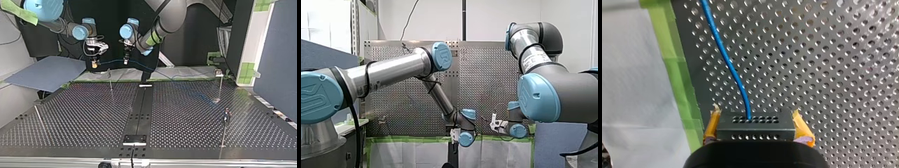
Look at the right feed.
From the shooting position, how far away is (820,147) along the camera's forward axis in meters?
0.394

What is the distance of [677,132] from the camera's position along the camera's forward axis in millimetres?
439

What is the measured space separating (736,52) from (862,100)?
0.696 feet

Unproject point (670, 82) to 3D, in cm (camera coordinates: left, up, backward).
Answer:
(14.6, 1.3, -37.9)

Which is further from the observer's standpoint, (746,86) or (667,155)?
(667,155)

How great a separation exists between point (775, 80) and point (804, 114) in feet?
0.266

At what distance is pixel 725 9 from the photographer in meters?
0.301

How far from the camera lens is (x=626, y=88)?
16.34 inches

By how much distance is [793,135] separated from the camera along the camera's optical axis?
11.0 centimetres

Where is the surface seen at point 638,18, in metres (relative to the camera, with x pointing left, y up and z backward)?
(0.176, 0.112, -0.332)

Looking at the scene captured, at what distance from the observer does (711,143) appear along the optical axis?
0.277 feet

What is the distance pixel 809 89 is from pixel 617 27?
0.329 meters

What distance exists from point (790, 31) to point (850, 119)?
179 mm

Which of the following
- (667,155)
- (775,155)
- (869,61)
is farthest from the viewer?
(667,155)

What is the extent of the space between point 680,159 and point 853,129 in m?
0.363

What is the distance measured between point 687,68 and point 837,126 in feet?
0.905

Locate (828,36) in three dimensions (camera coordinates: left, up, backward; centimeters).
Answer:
(-10.8, 7.4, -29.6)

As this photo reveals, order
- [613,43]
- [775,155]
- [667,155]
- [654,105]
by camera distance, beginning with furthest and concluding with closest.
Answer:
[667,155] > [654,105] > [613,43] > [775,155]

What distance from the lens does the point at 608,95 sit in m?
0.438

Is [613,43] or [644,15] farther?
[613,43]

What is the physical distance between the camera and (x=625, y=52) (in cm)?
37.1

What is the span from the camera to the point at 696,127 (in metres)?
0.420

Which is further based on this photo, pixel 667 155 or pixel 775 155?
pixel 667 155
